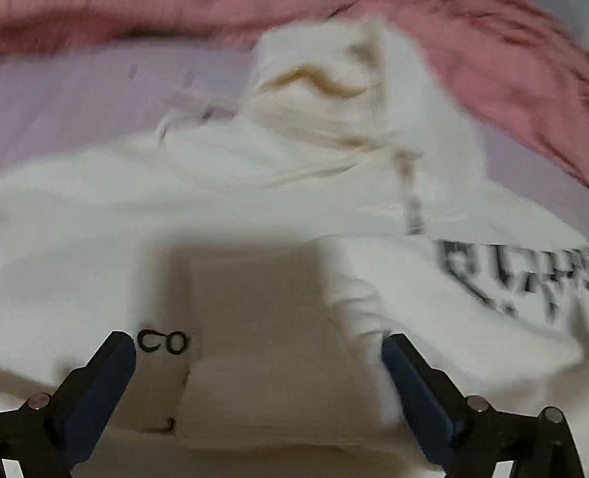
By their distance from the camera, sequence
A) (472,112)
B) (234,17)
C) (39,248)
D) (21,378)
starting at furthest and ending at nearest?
1. (472,112)
2. (234,17)
3. (39,248)
4. (21,378)

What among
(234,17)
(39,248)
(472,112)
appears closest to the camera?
(39,248)

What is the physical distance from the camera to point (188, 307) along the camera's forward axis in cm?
14.2

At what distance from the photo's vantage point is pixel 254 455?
0.11m

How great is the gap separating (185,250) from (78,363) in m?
0.08

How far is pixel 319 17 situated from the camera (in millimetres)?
354

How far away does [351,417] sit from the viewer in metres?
0.11

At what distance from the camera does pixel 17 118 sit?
19.9 centimetres

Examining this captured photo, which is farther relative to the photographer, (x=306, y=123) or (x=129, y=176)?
(x=306, y=123)

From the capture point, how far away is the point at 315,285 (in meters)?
0.16

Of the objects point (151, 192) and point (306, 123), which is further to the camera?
point (306, 123)

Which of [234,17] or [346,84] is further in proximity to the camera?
[234,17]

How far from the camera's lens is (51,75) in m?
0.25

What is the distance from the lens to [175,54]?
30.3 cm

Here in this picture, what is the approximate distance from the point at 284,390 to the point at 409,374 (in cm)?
5.4

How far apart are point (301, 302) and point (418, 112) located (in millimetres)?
239

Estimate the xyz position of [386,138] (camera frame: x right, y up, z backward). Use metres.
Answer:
(0.082, 0.088, -0.261)

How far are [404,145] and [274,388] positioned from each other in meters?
0.23

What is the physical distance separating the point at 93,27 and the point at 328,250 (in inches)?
15.49

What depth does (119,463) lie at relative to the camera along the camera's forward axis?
8.9 cm

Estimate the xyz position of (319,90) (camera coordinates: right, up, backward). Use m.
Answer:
(0.026, 0.138, -0.272)

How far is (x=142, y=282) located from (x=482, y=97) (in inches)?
18.60

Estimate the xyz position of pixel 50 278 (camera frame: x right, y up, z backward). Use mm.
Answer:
(-124, -20, -126)
